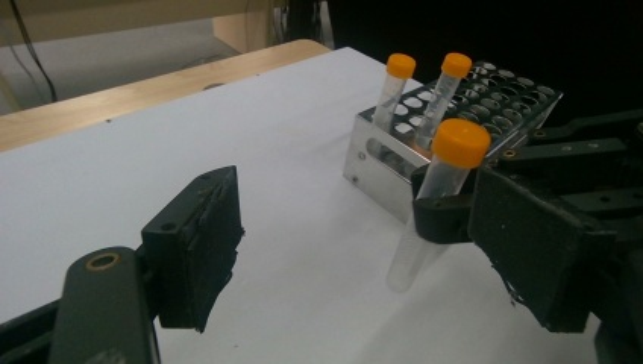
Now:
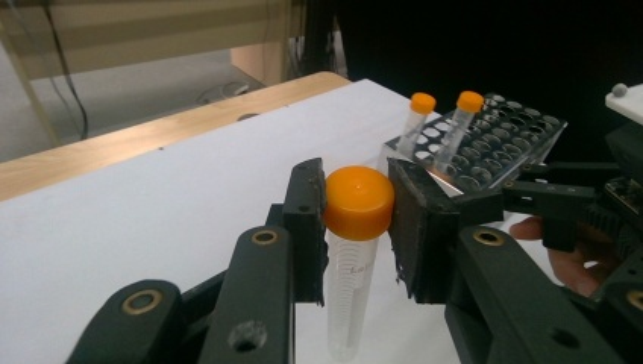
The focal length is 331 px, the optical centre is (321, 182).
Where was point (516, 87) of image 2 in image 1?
[508, 60]
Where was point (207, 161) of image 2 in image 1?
[160, 135]
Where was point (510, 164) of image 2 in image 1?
[499, 138]
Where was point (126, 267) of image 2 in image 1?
[51, 259]
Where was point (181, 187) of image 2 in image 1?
[127, 164]
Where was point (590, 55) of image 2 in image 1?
[587, 25]
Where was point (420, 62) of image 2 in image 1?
[410, 34]
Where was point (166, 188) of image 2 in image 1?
[109, 166]
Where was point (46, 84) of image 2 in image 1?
[8, 55]
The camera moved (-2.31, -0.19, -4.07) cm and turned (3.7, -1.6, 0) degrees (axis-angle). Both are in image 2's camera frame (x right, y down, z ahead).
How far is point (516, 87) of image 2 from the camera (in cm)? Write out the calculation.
In image 1: (508, 60)
Lens distortion: small
Corrected for the turn = (508, 60) rotated by (-3.7, 1.6, 0) degrees = (516, 82)
Shift in y = 82 - 87 = -5 px, too small to triangulate
Estimated depth ~ 96.7 cm
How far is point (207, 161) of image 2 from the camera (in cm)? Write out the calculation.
In image 1: (160, 135)
Lens distortion: small
Corrected for the turn = (160, 135) rotated by (-3.7, 1.6, 0) degrees = (172, 157)
Shift in x = 172 - 207 = -35 px
Pixels from centre = 172 - 321 = -149 px
Depth = (focal length * move right - pixels from centre * move ahead) / shift = (331 * (-2.31) - (-149) * (-4.07)) / (-35) = (-764.61 - 606.43) / (-35) = -1371.04 / (-35) = 39.2 cm
